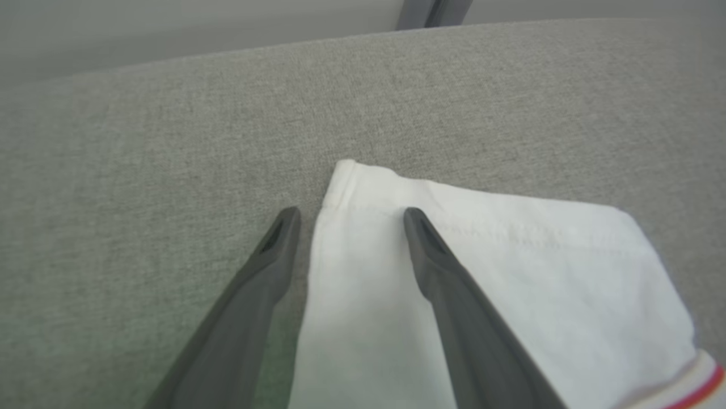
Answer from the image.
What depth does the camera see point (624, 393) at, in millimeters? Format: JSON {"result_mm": 89}
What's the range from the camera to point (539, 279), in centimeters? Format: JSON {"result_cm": 10.5}
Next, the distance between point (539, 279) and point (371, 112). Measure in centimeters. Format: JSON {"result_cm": 9.8}
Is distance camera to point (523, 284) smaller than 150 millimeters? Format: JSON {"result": true}
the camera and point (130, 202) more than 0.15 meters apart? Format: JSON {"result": false}
